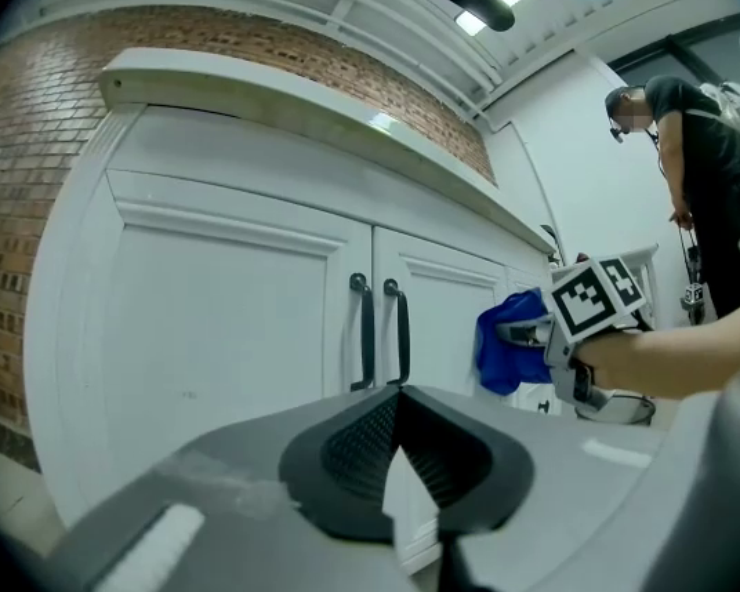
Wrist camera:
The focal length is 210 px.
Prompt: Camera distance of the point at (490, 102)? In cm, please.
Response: 141.0 centimeters.

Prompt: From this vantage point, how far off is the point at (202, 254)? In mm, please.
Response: 150 millimeters.

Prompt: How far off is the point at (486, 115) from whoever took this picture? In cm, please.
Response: 152.5 centimeters.

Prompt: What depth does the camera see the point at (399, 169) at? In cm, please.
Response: 25.3 centimeters.

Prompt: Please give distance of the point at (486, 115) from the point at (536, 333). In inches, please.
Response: 100.6 inches.

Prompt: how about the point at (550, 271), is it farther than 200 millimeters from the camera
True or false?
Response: True.

